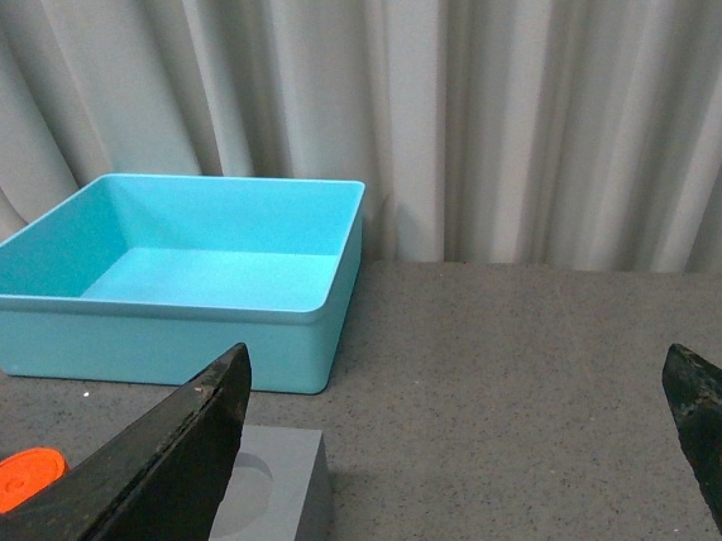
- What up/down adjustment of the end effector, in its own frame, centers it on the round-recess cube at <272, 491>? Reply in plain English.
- The up/down offset of the round-recess cube at <272, 491> from the tool axis, in the end effector's frame, is 192 mm down.
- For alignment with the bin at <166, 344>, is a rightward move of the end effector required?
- no
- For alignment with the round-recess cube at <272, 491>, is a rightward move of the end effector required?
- no
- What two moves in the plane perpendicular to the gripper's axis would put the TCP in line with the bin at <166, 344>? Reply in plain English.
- To line the gripper up with the bin at <166, 344> in its own frame, it should move 205 mm left and 207 mm down.
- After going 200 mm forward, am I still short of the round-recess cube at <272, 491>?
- no
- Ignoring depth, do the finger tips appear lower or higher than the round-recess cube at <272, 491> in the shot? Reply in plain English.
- The finger tips are higher in the shot.
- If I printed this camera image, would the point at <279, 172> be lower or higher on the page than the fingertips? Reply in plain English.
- The point at <279, 172> is higher in the camera image.
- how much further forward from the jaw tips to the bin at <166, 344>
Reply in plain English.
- Moving straight along its axis, the tool tip reaches the level of the bin at <166, 344> after 237 mm.
